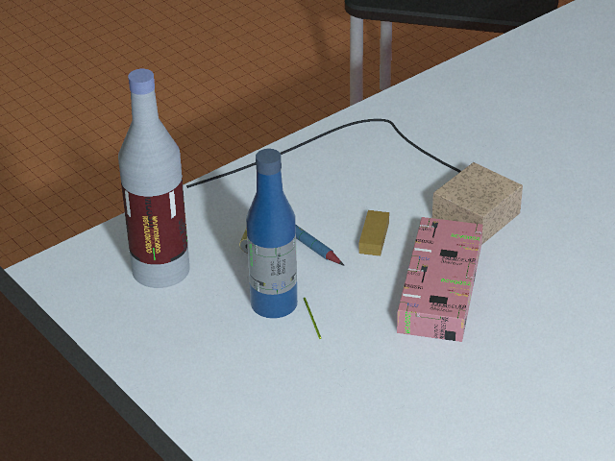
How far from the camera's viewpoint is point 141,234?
183.1cm

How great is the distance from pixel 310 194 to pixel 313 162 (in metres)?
0.074

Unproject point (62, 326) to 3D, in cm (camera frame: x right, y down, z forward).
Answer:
(-30.7, 12.0, 183.1)

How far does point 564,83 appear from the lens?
224.0 cm

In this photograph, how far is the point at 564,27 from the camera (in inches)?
93.15

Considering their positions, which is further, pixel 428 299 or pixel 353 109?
pixel 353 109

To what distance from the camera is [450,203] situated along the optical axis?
1.939 meters

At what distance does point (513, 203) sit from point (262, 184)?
407 millimetres

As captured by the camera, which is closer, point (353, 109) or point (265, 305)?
point (265, 305)

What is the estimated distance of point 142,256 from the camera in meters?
1.855

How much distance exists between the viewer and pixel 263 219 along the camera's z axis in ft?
5.722

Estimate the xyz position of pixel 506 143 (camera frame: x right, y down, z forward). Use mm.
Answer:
(290, -126, 2119)

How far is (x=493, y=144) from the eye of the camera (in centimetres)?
211.8

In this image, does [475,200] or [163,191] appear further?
[475,200]

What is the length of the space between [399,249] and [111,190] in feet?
4.899

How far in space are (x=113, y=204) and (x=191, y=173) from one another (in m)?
0.202

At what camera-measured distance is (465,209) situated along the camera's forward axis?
1.925 m
